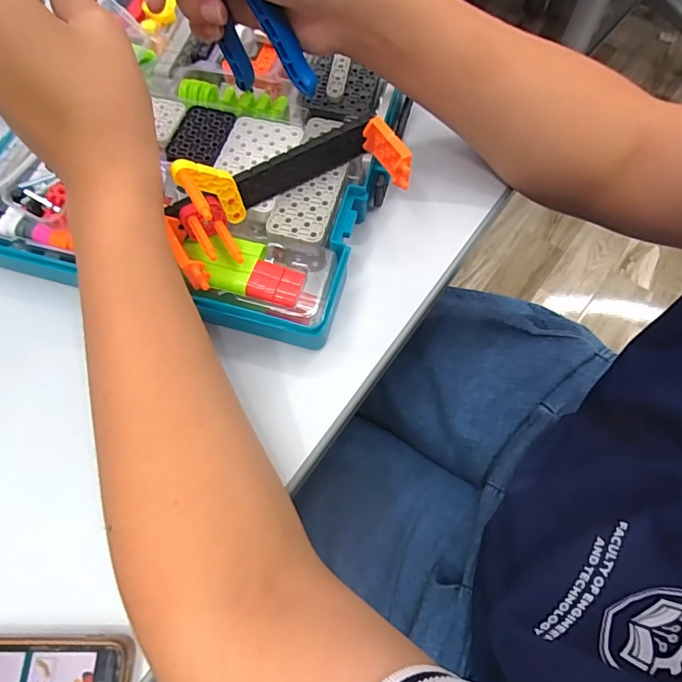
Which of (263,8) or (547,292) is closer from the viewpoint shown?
(263,8)

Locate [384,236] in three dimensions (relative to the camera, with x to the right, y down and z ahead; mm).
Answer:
(32, -78, 331)

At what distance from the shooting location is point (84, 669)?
0.730ft

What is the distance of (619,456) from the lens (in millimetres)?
255

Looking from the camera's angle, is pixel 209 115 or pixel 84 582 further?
pixel 209 115

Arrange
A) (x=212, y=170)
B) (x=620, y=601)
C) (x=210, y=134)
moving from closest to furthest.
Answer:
(x=620, y=601) < (x=212, y=170) < (x=210, y=134)

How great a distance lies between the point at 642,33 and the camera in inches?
44.73

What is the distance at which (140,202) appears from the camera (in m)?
0.208

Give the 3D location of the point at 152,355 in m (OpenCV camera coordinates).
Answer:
(-0.083, 0.006, 0.197)

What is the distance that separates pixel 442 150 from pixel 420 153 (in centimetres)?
1.8

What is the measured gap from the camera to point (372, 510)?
382 mm

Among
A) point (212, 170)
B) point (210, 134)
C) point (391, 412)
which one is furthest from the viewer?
point (391, 412)

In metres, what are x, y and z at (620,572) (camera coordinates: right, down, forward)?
(0.126, 0.104, 0.201)

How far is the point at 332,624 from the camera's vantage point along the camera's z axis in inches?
6.78

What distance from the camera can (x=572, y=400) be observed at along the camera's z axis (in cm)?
40.0

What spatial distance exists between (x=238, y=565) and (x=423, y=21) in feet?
0.988

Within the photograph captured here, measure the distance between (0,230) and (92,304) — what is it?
5.56 inches

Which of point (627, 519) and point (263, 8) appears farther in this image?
point (263, 8)

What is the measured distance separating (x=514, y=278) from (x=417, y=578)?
0.799 m

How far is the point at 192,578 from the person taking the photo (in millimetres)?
178

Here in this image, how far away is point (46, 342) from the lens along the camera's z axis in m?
0.304

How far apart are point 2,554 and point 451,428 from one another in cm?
35.0

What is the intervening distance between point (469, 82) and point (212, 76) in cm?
19.2
